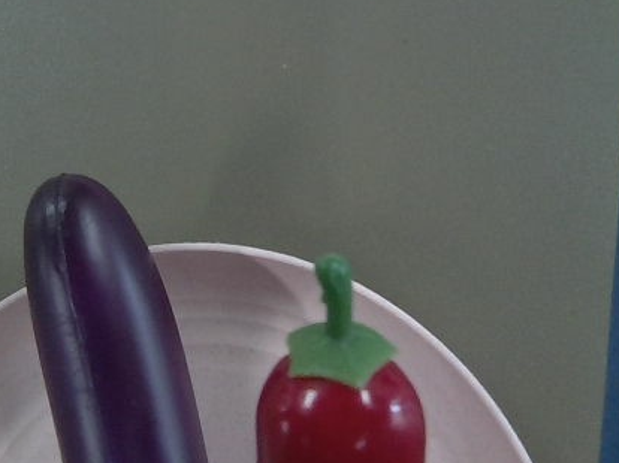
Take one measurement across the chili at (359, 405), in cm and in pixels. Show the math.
Real size ~ 3.7 cm
Opposite edges: (257, 405), (422, 405)
Apparent size = 422 - 257 = 165 px
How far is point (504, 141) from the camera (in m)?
0.26
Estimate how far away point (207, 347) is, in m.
0.24
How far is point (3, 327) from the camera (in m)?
0.23
